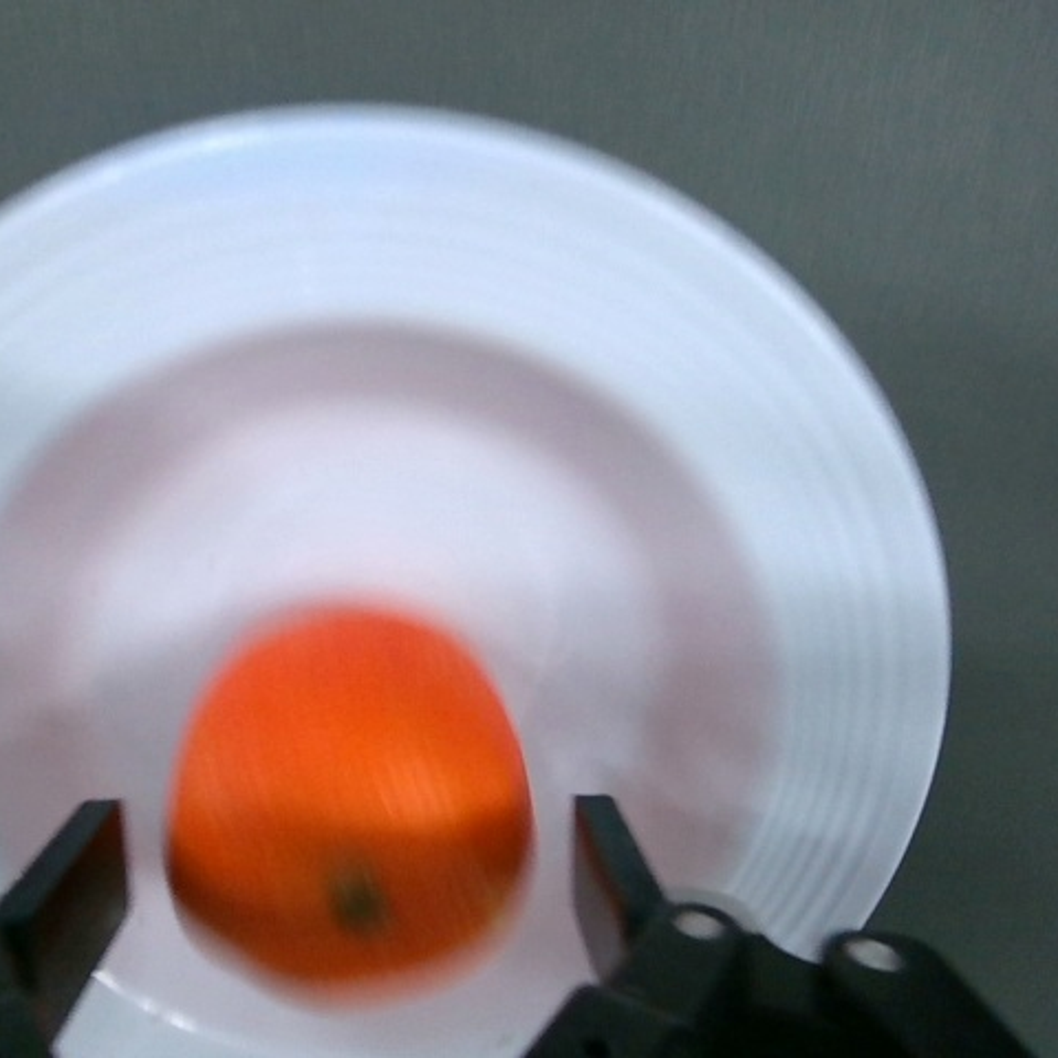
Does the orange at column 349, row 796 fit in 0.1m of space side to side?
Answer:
Yes.
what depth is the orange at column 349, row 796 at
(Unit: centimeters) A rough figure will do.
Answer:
14cm.
